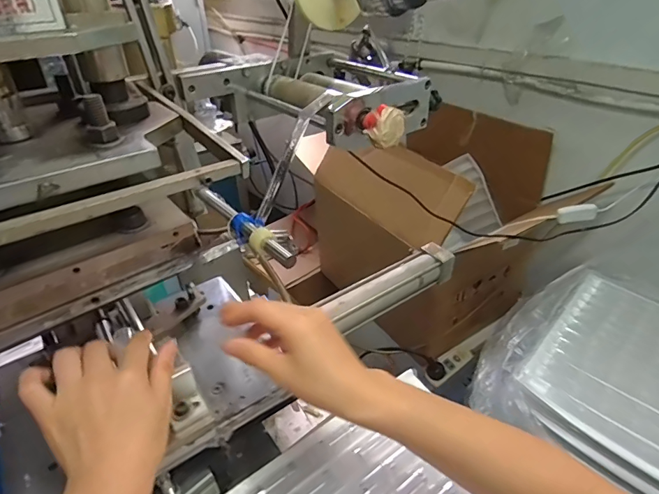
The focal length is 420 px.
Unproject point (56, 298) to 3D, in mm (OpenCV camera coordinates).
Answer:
(-192, 36, 297)

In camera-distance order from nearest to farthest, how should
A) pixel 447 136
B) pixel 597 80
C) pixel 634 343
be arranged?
pixel 634 343, pixel 597 80, pixel 447 136

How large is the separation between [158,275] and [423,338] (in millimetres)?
794

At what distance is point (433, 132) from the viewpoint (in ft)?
3.60

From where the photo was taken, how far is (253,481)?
0.41m

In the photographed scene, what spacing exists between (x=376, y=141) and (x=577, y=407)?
0.46 m

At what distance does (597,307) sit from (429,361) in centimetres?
37.3

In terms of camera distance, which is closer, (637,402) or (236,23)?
(637,402)

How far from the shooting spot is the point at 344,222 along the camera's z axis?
1.07 metres

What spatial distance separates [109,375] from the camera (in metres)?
0.30

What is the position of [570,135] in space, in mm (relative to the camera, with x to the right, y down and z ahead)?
(532, -247, 928)

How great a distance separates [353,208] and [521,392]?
0.55 meters

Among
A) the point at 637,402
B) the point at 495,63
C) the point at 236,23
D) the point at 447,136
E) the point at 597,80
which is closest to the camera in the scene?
the point at 637,402

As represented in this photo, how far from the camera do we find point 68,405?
0.28m

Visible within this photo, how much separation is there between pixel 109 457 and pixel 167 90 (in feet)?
1.06

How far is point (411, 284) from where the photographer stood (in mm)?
613

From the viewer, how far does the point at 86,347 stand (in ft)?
1.04

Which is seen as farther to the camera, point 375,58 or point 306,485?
point 375,58

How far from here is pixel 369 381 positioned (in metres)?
0.32

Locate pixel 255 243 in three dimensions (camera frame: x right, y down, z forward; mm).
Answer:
(-71, -4, 399)

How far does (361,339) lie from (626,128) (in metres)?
0.74

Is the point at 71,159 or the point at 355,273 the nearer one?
the point at 71,159

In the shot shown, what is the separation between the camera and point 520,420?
0.59 m
